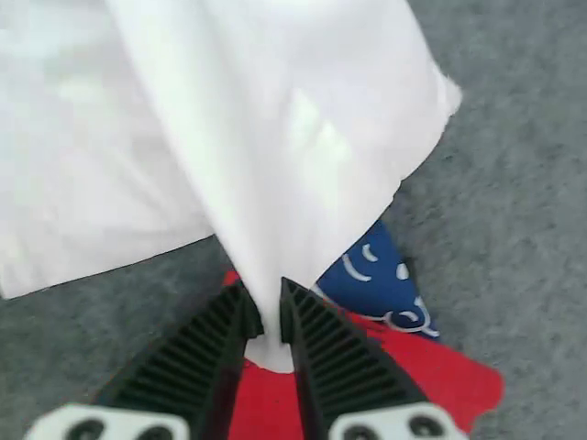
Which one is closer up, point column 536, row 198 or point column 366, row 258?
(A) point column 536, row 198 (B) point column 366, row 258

B

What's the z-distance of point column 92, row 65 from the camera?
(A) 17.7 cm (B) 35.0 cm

A

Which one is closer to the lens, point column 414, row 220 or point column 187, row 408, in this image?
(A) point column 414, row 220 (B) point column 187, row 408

B

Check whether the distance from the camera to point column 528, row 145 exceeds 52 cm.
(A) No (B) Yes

A

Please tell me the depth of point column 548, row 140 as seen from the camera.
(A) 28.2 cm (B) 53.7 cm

A

